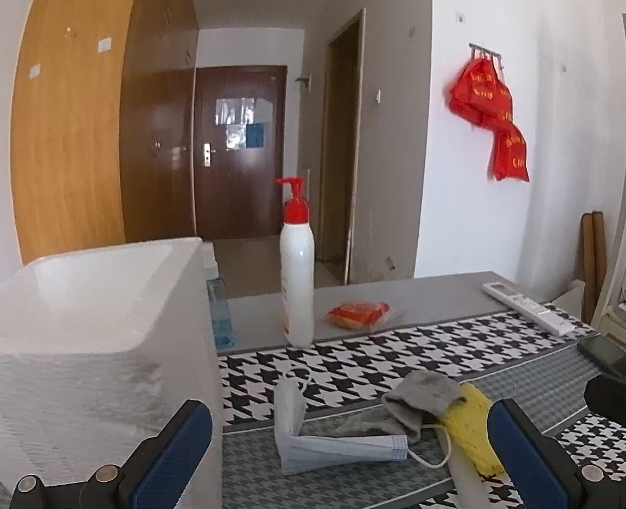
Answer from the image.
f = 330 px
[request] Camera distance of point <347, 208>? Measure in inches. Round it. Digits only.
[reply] 104
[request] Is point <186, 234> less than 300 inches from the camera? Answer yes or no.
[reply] Yes.
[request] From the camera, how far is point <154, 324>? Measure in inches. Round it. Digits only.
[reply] 5
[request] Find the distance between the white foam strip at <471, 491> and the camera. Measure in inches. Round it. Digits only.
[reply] 7
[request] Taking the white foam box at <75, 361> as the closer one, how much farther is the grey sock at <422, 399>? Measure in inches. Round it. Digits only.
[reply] 6
